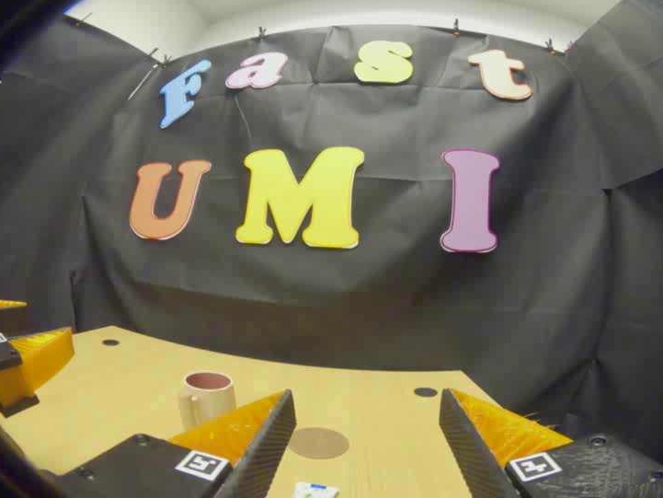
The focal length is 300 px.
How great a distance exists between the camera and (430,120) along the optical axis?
75.8 cm

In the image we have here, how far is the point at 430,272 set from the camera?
0.694m

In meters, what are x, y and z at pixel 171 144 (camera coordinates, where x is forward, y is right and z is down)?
(0.943, -0.627, -0.451)

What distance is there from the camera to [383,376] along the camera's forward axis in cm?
62.4

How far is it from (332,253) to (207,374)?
0.464 m

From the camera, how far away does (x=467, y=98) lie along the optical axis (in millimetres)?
737

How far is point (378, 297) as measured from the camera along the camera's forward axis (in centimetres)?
72.1

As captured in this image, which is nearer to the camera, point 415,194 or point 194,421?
point 194,421

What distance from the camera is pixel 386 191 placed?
2.473 feet

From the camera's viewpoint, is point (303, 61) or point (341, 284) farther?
point (303, 61)

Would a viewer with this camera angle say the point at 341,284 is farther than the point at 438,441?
Yes

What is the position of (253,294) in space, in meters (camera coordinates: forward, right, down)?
(0.769, -0.213, 0.135)

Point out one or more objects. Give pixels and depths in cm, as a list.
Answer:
- cup [206,397]: 33.5 cm
- round brown coaster [318,443]: 35.1 cm

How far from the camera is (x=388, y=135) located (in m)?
0.781

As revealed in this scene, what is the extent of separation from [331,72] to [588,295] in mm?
1133

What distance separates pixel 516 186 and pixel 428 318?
1.504 ft

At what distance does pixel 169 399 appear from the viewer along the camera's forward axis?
1.412 ft

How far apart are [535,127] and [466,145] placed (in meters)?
0.238
